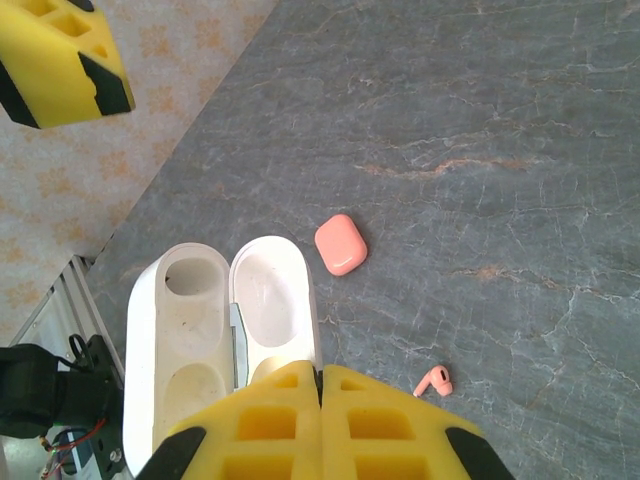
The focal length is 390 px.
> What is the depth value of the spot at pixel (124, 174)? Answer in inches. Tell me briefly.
27.9 inches, roughly.
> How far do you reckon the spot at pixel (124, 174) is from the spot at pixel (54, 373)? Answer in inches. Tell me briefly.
Estimated: 15.0 inches.
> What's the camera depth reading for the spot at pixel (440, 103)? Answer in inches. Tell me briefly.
Depth: 15.8 inches.
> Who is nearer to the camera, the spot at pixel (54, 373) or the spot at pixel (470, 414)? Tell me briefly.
The spot at pixel (470, 414), I think.
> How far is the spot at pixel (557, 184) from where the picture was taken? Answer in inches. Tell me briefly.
12.3 inches or so.
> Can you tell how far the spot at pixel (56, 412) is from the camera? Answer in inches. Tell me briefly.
Depth: 17.2 inches.
